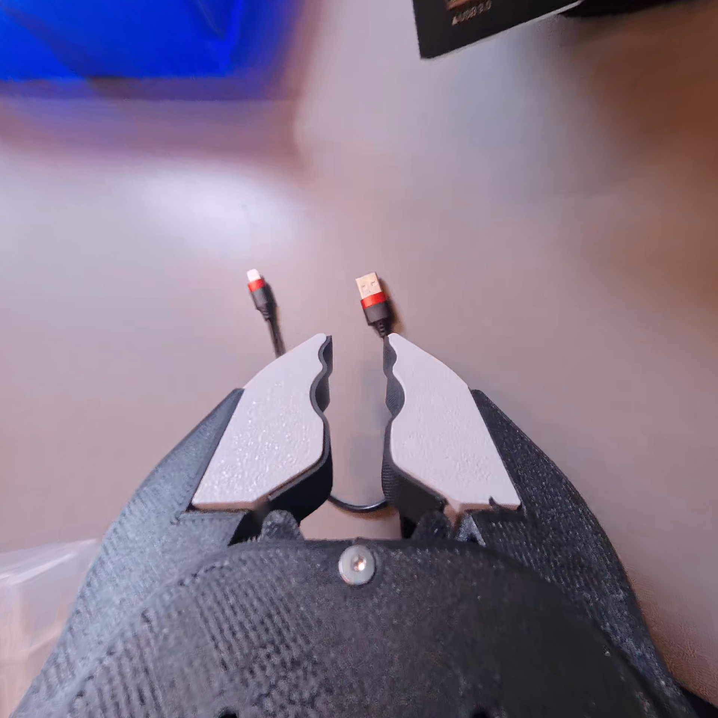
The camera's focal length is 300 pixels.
How far from the camera would you say the spot at pixel [592, 17] is?
(1) 160 millimeters
(2) 353 millimeters
Answer: (1) 160 millimeters
How far from the camera would you say the spot at pixel [191, 16] is?
(1) 168 millimeters
(2) 365 millimeters
Answer: (1) 168 millimeters
How far from the camera would you say the spot at pixel [30, 221] is?
(1) 234 millimeters
(2) 68 millimeters
(3) 126 millimeters
Answer: (1) 234 millimeters
